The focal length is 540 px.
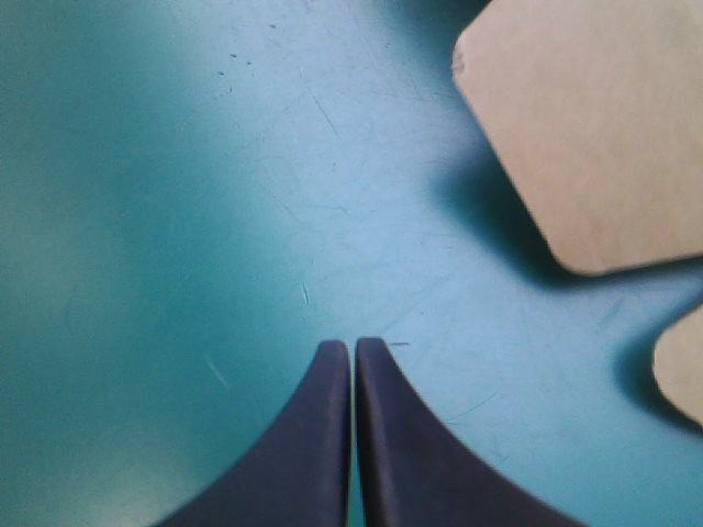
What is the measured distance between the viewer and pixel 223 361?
0.26 metres

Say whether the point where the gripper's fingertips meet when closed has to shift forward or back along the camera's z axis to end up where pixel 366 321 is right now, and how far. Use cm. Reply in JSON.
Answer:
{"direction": "forward", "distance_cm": 14.0}

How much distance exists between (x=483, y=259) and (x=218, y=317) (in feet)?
0.44

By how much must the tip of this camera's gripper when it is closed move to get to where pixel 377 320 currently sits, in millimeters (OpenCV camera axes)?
(13, 9, 140)

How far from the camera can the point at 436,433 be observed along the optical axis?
79 millimetres

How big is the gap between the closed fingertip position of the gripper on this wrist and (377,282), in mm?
147

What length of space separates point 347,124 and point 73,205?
0.15 metres

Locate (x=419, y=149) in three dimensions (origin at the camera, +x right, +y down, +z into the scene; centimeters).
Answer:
(3.9, -4.7, 29.1)

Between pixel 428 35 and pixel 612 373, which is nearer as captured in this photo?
pixel 612 373

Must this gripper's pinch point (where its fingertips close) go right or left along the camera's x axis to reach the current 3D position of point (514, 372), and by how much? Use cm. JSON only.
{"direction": "right", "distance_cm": 7.5}

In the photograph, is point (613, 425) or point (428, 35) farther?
point (428, 35)

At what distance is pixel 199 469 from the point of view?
0.789 feet

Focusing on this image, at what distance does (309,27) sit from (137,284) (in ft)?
0.58

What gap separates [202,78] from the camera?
313 millimetres

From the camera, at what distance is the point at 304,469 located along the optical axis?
70mm

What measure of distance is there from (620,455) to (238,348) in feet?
0.57

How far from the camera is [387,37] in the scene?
1.039 feet

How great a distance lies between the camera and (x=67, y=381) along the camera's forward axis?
256 mm

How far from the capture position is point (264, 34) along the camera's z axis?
32.2 centimetres

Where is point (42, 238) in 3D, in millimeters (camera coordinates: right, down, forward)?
(-157, 1, 282)

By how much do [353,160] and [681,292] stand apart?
0.562ft

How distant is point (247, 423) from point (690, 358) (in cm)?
19.8

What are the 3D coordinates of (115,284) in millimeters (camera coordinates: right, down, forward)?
(-115, 24, 272)

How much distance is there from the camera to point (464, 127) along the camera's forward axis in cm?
29.4
